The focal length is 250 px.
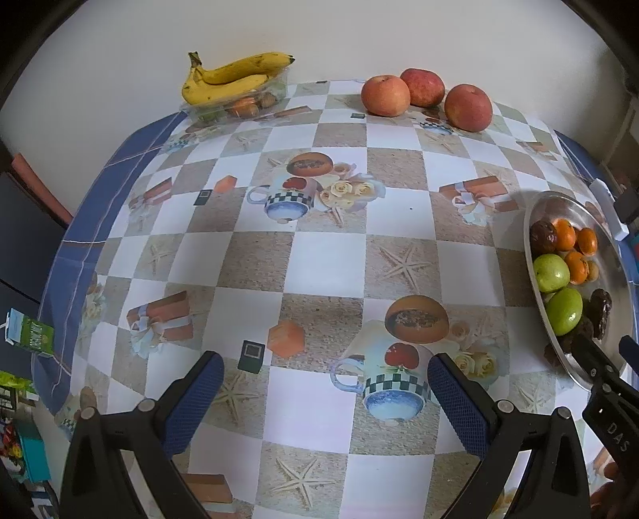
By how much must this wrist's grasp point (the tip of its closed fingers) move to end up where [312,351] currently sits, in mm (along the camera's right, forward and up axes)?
(-8, 49, -19)

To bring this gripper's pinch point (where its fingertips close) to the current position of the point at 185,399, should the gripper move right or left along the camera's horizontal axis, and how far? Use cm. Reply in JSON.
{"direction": "left", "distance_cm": 5.0}

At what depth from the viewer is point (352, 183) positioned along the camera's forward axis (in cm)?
24.1

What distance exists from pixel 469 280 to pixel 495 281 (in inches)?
1.11

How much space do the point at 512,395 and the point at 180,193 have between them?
42.5 centimetres

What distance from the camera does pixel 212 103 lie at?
289mm

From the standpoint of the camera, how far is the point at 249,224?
0.235 meters

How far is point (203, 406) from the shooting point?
8.2cm

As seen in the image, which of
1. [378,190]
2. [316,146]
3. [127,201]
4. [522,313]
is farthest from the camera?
[127,201]

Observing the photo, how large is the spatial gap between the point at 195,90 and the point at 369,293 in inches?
17.40

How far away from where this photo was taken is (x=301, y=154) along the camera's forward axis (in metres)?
0.266

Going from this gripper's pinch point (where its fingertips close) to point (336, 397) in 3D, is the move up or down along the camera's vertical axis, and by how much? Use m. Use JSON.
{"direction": "down", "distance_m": 0.050}

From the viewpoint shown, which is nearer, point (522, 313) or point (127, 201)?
point (522, 313)

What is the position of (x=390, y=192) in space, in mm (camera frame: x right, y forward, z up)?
(68, 232, 90)

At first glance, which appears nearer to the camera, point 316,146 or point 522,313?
point 522,313

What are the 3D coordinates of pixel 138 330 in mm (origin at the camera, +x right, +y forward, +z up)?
(-195, 201, -52)

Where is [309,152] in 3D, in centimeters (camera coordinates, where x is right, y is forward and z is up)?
(-1.7, 26.5, 15.3)

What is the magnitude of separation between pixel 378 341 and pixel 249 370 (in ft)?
0.338

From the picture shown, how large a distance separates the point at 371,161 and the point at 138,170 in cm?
41.4

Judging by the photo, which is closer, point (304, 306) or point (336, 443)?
point (336, 443)

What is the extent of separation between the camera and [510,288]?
18.0 centimetres

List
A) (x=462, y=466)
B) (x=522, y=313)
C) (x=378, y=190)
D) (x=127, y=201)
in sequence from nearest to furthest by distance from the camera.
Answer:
1. (x=462, y=466)
2. (x=522, y=313)
3. (x=378, y=190)
4. (x=127, y=201)

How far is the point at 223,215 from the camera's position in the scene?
245mm

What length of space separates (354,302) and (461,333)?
0.093 metres

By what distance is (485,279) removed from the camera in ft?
0.612

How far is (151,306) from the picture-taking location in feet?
0.690

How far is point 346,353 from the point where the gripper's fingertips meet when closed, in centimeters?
5.3
